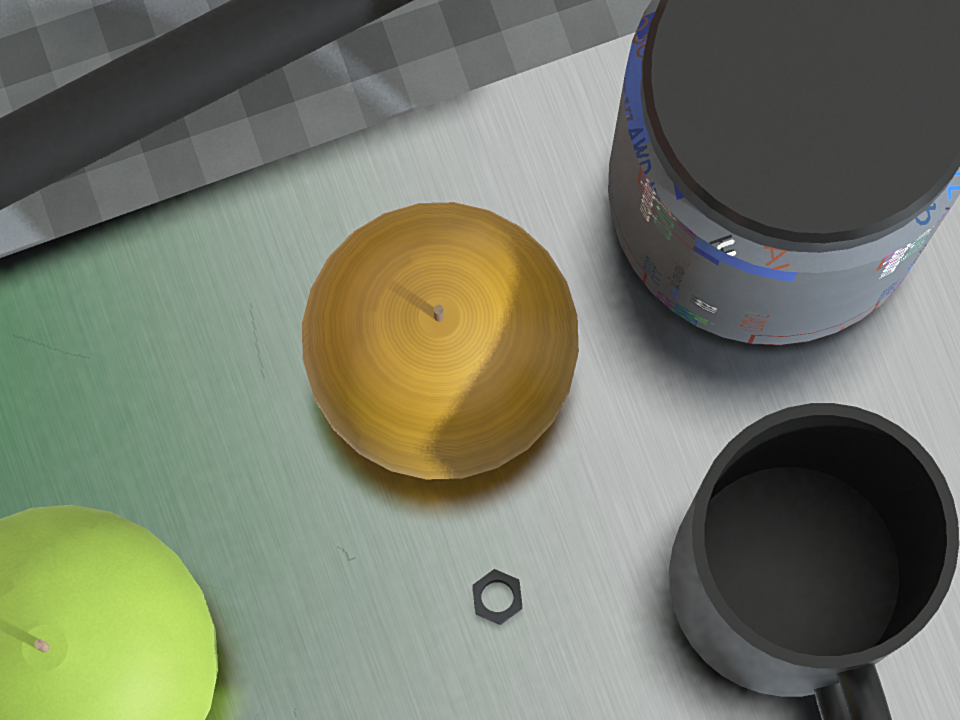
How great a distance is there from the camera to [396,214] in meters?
0.864

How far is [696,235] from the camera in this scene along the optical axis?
0.806 m

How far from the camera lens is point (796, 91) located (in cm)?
79.2

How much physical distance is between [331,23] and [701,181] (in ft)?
0.406

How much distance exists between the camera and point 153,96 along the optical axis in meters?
0.861

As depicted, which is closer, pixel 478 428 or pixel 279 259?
pixel 478 428

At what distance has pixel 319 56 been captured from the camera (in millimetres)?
923

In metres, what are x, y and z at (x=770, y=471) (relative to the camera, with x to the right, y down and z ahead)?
(0.079, 0.030, 0.899)

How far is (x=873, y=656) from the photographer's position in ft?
2.620

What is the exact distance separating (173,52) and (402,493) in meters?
0.137

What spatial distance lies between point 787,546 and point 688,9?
17.1cm

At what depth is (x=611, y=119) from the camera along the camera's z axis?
3.018 ft

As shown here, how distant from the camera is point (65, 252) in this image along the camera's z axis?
913 millimetres

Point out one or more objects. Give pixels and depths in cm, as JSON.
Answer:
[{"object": "nut", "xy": [505, 580], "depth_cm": 89.1}]

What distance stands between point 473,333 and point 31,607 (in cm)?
13.1

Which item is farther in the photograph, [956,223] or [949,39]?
[956,223]

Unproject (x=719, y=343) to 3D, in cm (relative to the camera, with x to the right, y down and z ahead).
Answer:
(6.6, -0.5, 90.9)

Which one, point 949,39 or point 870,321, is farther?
point 870,321
